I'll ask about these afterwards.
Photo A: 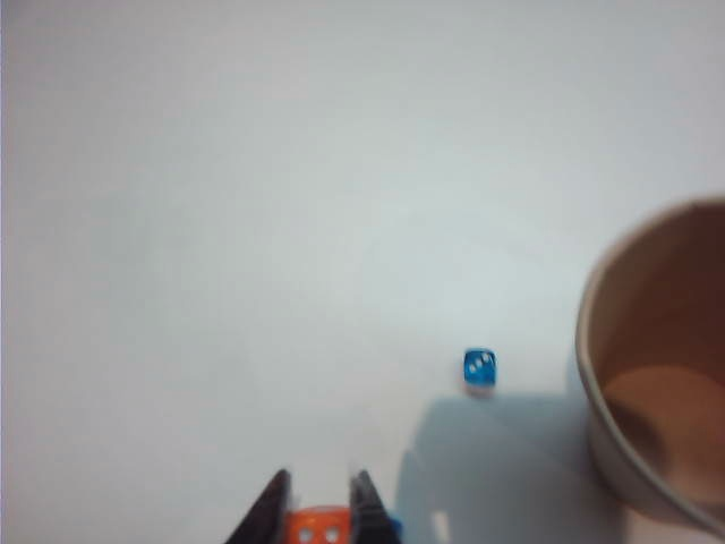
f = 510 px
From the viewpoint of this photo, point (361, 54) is 306 mm away.
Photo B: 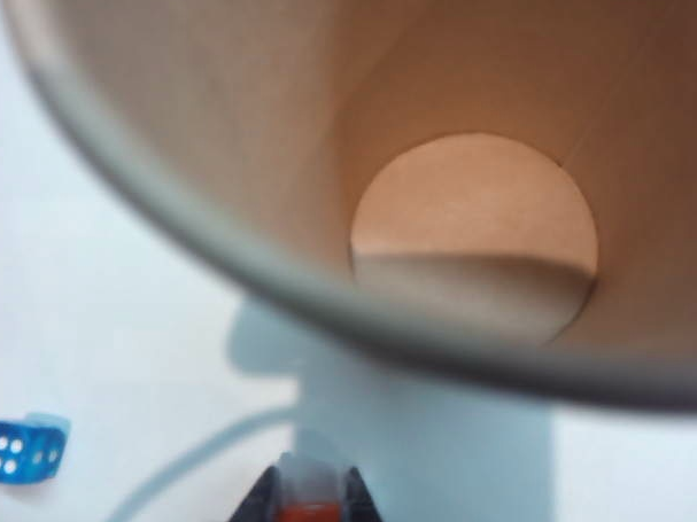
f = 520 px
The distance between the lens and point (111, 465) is 113 mm.
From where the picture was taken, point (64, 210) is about 132 mm away.
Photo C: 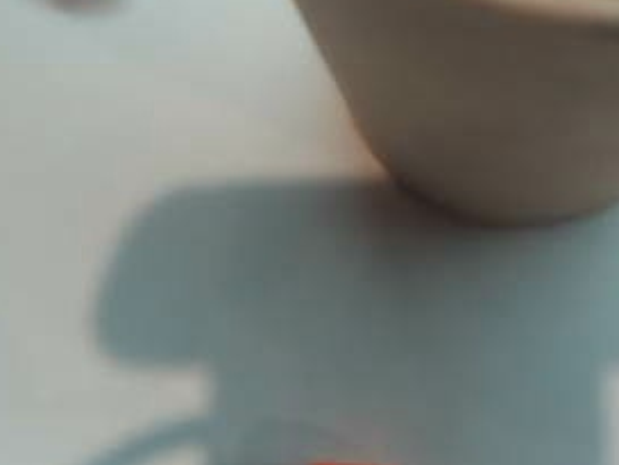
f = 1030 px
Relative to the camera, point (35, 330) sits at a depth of 147 mm.
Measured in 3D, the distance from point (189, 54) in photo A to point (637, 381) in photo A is 328 mm.
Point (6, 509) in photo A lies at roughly 231 mm from the camera.
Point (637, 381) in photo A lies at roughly 186 mm from the camera.
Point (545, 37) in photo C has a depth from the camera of 58 mm.
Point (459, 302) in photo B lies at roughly 108 mm from the camera.
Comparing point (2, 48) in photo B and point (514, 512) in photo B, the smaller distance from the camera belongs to point (514, 512) in photo B.
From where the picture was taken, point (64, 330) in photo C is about 146 mm away.
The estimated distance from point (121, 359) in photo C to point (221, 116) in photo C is 37 mm.
